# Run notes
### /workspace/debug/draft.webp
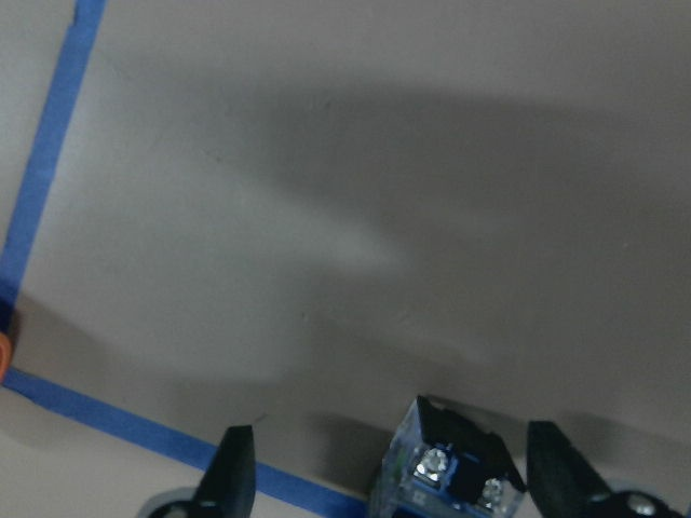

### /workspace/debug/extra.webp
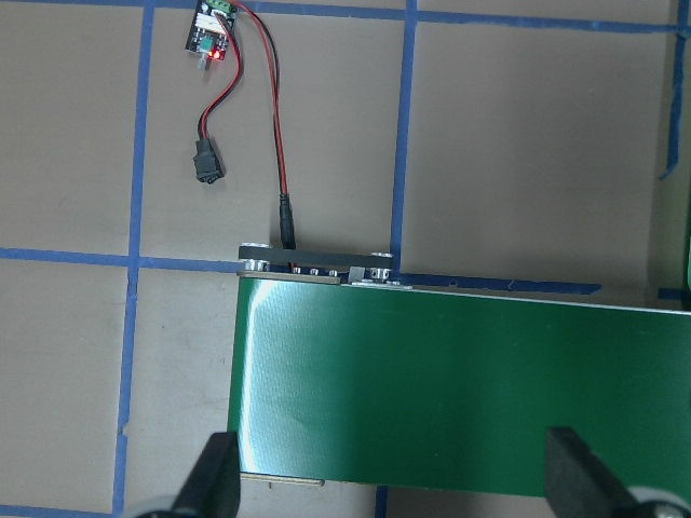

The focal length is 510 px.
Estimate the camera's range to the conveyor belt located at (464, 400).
14.8 inches
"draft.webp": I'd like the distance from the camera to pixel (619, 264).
6.2 inches
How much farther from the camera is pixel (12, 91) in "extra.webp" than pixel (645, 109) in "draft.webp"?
12.1 inches
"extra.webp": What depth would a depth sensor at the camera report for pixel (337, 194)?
18.1 inches
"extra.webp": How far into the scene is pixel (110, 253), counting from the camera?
18.3 inches
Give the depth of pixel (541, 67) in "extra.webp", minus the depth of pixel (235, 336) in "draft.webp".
11.1 inches
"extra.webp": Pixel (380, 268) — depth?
16.2 inches
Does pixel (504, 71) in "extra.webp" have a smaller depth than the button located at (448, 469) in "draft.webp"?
no
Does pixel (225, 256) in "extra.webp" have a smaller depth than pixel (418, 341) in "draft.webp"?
no
